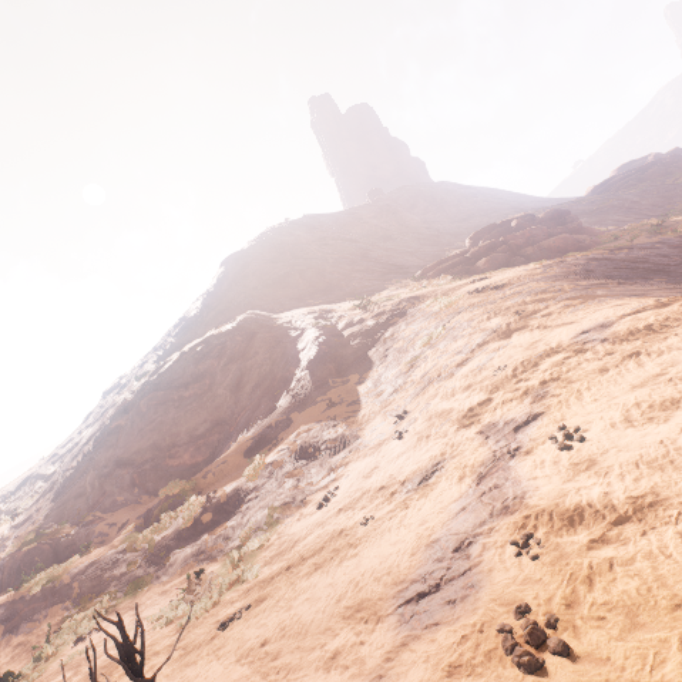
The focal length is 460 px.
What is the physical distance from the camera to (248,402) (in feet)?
78.9

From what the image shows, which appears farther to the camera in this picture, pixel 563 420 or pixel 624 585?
pixel 563 420

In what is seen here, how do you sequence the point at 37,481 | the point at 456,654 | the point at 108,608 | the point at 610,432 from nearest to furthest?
the point at 456,654
the point at 610,432
the point at 108,608
the point at 37,481

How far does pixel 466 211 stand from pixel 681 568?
232 feet

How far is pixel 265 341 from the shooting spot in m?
26.6

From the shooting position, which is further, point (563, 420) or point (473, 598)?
point (563, 420)

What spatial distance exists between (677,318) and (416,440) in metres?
6.70

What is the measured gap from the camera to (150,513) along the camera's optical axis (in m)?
18.7

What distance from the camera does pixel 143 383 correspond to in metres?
29.1

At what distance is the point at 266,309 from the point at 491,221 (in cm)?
4206

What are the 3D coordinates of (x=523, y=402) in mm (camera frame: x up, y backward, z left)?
(-1343, -10454, -4095)

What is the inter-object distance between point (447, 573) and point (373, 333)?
15.6 m

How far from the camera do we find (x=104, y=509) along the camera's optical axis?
22159 millimetres

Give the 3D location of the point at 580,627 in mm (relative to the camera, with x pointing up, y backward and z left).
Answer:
(-2734, -4634, -2297)

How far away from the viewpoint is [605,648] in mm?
4255

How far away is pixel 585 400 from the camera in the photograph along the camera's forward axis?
905 centimetres

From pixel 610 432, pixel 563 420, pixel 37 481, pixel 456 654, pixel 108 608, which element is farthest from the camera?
pixel 37 481

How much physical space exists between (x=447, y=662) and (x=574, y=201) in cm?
6367

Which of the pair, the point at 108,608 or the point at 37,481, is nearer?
the point at 108,608

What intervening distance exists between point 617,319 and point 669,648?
9.45m

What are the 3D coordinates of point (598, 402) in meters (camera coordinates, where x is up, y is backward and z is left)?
(-1.12, -8.75, -4.84)

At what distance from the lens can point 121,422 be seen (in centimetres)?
2694

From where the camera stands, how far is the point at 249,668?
23.8 feet
